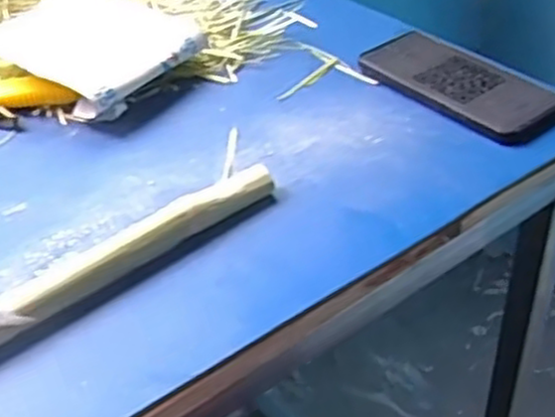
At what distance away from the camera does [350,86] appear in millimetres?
634

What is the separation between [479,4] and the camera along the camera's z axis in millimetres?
1503

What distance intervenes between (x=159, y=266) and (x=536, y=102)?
0.309m

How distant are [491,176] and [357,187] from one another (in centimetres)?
9.5

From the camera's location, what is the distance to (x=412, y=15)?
1.158m

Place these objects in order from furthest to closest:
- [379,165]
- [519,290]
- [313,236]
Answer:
[519,290]
[379,165]
[313,236]

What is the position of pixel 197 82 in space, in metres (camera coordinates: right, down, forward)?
(-0.069, -0.108, 0.654)

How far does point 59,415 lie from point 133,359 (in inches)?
1.88

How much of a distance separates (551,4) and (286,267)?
39.62 inches

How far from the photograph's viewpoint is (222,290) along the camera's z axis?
452mm

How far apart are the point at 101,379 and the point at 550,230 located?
38.2 centimetres

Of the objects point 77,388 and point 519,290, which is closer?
point 77,388

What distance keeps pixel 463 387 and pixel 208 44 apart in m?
1.062

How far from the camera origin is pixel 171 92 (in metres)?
0.644

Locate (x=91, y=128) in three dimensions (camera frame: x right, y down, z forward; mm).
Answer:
(-147, -63, 605)

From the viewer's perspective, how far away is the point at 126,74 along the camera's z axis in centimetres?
60.1

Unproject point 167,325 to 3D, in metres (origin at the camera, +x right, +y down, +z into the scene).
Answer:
(-0.063, 0.067, 0.431)

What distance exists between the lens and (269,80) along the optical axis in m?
0.652

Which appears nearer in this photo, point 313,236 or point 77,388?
point 77,388

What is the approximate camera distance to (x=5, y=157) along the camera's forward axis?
577 mm

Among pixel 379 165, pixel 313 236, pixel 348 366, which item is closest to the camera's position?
pixel 313 236

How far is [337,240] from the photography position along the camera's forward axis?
0.488 meters

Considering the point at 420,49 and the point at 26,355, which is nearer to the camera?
the point at 26,355
